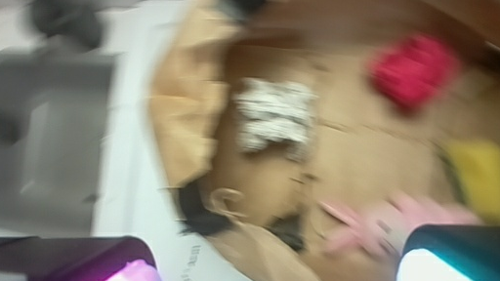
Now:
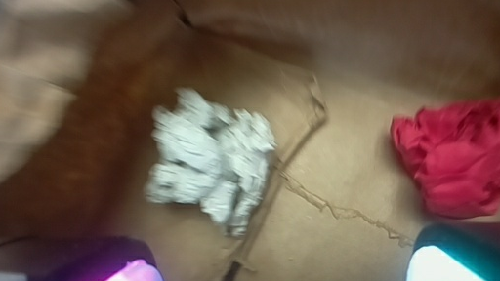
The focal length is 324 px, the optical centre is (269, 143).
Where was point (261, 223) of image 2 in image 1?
[312, 148]
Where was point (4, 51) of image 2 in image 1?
[188, 68]
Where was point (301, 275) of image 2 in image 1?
[343, 171]
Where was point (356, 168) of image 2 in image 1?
[354, 99]
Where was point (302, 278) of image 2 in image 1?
[344, 172]
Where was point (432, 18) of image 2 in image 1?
out of view
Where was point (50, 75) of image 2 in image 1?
[210, 76]
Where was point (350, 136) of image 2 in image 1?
[343, 82]
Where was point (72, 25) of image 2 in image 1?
[216, 48]
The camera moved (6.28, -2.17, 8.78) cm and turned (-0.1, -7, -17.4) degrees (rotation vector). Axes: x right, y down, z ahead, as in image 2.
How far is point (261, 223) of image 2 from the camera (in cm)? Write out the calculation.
In image 1: (312, 148)
Lens distortion: small
Corrected for the turn = (312, 148) rotated by (0.1, 7, 17.4) degrees = (349, 167)
Shift in x = 349 - 261 = 88 px
Pixels from centre = 349 - 269 = 80 px
Depth = (focal length · move right - pixels from centre · move ahead) / shift = (324 · 6.28 - 80 · 8.78) / 88 = (2034.72 - 702.4) / 88 = 1332.32 / 88 = 15.1 cm
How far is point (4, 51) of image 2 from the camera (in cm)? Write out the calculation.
In image 1: (188, 68)
Lens distortion: too large to triangulate
Depth by eye ≈ 8.0 cm
